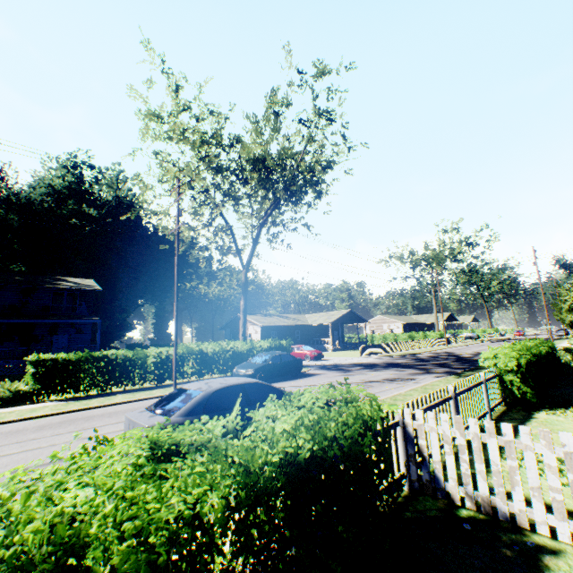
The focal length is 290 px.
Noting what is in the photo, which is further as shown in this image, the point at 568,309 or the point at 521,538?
the point at 568,309

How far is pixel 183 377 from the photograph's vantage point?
1822 cm

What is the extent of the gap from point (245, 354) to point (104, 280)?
38326mm

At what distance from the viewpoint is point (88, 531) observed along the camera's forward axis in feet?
5.06

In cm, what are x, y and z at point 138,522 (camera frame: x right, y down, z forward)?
(-82, 130, 158)

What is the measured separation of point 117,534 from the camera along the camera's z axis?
1.52m

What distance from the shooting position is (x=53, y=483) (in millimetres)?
2008

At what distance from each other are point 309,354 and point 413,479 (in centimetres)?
2516

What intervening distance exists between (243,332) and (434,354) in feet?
66.4

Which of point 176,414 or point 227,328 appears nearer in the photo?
point 176,414

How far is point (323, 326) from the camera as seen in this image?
5191 centimetres

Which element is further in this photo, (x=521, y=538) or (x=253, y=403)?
(x=253, y=403)

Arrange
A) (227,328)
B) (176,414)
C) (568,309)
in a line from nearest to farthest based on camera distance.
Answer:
(176,414) < (568,309) < (227,328)

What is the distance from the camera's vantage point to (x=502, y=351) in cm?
934

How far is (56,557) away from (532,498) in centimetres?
493

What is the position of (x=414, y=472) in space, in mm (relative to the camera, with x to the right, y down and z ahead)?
(2088, 3019, 4656)

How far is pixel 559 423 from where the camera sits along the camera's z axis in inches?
296

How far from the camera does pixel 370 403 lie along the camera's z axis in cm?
330

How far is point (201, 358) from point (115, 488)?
60.6ft

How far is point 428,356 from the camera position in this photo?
28.2 m

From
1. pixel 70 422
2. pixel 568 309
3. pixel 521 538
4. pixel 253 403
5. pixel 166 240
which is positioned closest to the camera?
pixel 521 538

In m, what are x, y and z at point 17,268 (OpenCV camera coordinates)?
(-47.01, -3.21, 50.06)

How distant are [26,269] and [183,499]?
2725 inches
